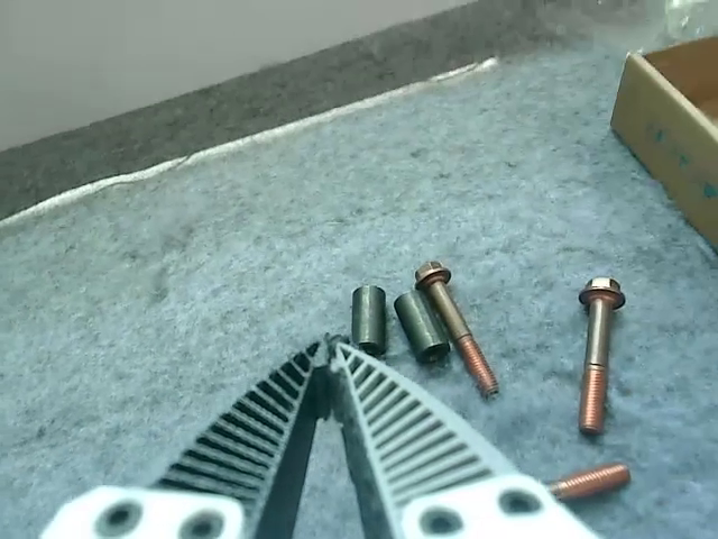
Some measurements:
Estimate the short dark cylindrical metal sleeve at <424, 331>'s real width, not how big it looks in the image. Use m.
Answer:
0.017 meters
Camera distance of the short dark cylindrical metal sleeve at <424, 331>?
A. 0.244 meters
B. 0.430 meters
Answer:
A
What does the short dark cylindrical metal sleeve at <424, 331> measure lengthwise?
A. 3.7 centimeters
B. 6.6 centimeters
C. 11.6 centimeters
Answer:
A
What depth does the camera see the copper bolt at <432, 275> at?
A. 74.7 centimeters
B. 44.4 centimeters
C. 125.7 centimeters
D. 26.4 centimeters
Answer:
D
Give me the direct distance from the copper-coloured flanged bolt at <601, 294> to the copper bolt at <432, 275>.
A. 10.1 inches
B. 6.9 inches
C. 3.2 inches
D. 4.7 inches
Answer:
C
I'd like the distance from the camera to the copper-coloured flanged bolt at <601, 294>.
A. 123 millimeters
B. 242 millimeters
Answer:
B
